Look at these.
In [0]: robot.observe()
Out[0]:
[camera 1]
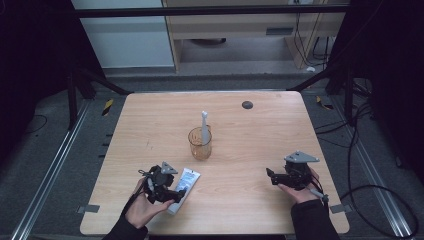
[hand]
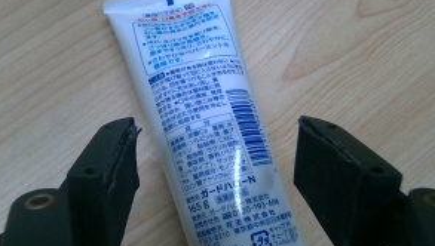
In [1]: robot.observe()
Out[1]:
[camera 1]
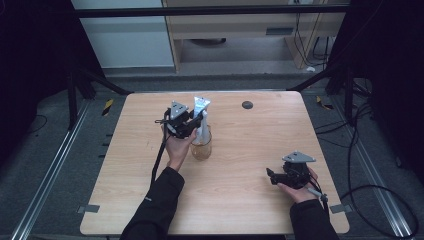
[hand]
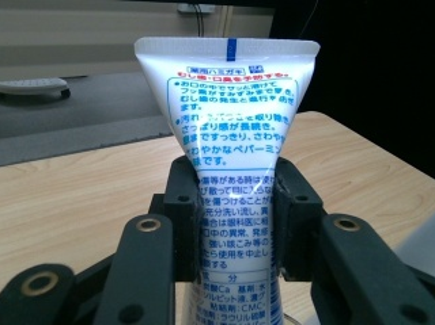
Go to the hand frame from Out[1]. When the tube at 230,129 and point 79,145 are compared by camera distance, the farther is point 79,145.
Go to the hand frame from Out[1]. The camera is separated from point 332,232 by 7.0 centimetres.
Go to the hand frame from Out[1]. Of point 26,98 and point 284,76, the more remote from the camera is point 26,98.
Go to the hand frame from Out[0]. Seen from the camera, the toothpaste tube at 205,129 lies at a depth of 12.0 centimetres.
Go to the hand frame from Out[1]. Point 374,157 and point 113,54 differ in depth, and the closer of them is point 374,157.
